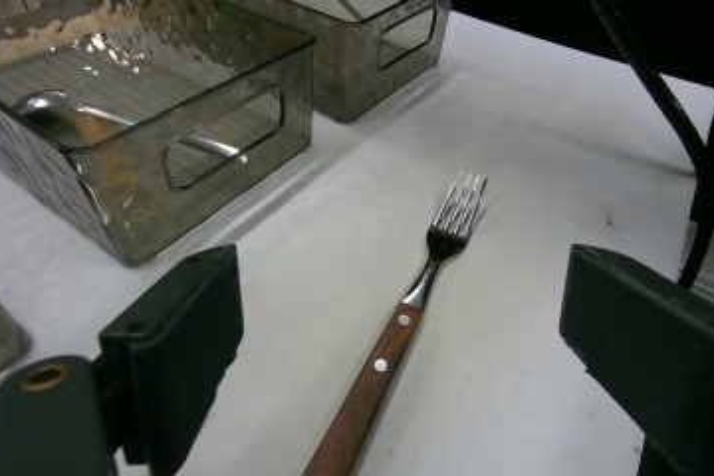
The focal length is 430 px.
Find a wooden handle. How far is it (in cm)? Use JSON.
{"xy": [338, 451], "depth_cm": 16.5}
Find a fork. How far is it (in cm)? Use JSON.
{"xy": [455, 223], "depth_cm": 26.8}
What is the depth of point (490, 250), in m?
0.257
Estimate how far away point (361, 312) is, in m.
0.220
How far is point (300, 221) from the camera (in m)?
0.259
